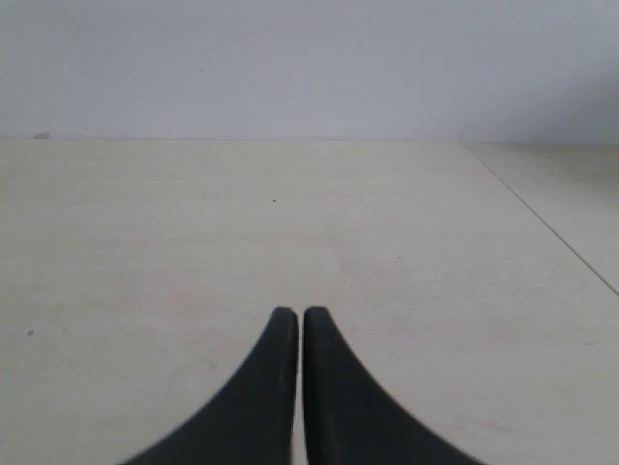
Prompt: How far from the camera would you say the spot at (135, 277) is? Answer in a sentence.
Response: In camera coordinates, the spot at (135, 277) has a depth of 0.376 m.

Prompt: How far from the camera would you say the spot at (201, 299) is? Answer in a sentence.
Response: In camera coordinates, the spot at (201, 299) has a depth of 0.356 m.

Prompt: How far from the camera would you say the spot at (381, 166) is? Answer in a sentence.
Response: In camera coordinates, the spot at (381, 166) has a depth of 0.568 m.

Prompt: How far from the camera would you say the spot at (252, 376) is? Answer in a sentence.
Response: In camera coordinates, the spot at (252, 376) has a depth of 0.083 m.

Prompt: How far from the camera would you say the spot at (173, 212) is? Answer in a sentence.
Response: In camera coordinates, the spot at (173, 212) has a depth of 0.460 m.

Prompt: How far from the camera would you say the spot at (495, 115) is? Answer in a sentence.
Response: In camera coordinates, the spot at (495, 115) has a depth of 0.634 m.

